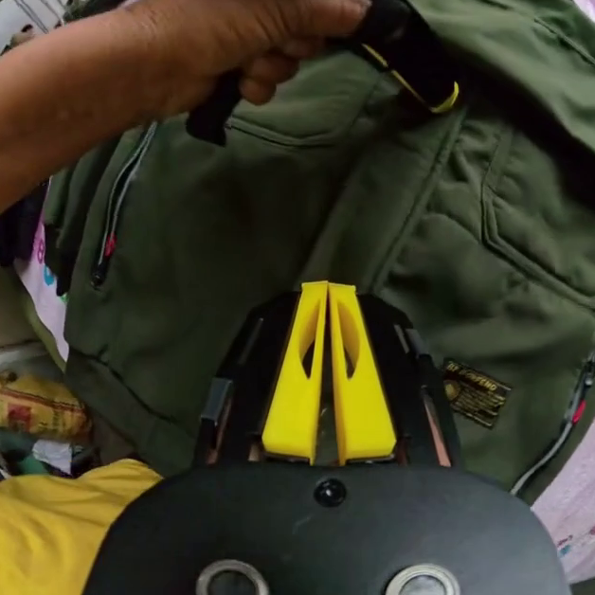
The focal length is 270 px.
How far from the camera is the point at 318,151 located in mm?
159

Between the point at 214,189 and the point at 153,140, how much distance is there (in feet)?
0.28

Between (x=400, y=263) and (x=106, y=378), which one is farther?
(x=106, y=378)

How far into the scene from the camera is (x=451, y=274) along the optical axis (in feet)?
0.45

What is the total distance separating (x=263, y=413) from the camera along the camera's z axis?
67mm

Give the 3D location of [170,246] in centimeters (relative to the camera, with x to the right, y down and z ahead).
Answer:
(-9.9, -3.8, 19.1)

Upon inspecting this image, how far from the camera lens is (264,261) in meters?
0.17

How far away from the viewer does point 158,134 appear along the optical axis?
0.606 ft

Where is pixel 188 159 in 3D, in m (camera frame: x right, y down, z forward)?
(-0.087, -0.104, 0.180)

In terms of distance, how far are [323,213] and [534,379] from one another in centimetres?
18.2

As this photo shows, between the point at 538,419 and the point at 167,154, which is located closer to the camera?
the point at 538,419

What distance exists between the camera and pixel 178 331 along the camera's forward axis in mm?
195

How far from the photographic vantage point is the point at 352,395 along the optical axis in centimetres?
7.0

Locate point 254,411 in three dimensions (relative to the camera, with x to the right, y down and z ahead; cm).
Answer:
(-1.2, 3.1, 6.8)

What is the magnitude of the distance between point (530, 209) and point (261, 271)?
18.5 centimetres

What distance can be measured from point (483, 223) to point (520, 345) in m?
0.08

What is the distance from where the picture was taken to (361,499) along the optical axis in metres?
0.04

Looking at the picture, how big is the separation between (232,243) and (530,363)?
0.22 metres

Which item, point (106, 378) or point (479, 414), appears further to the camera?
point (106, 378)

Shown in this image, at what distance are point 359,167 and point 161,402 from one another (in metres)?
0.23

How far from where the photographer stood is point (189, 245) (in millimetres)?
186
